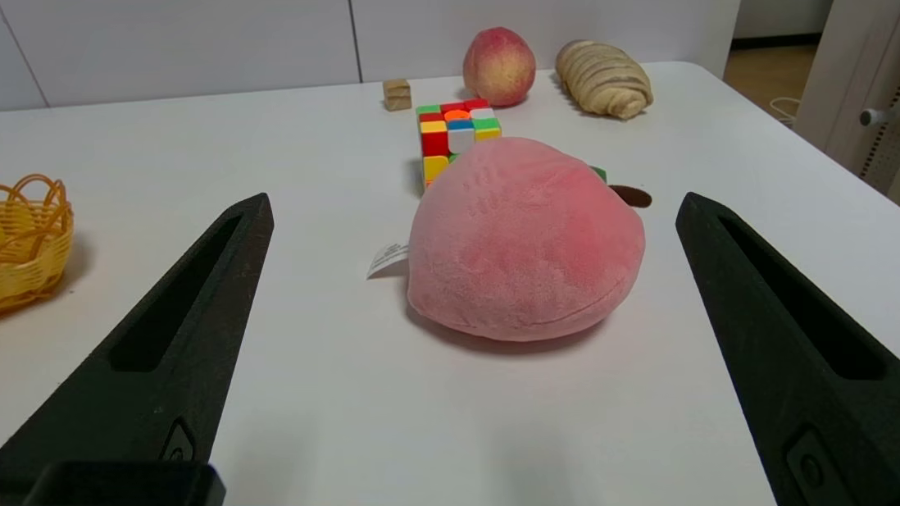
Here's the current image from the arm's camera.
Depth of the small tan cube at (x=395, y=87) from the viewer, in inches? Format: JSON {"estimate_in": 22.0}
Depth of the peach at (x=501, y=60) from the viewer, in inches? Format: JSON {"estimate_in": 20.3}
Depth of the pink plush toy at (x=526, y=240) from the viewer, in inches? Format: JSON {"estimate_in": 9.2}
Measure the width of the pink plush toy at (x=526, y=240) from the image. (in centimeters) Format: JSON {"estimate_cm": 11.2}
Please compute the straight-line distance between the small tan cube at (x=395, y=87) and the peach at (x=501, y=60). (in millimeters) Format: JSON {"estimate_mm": 115}
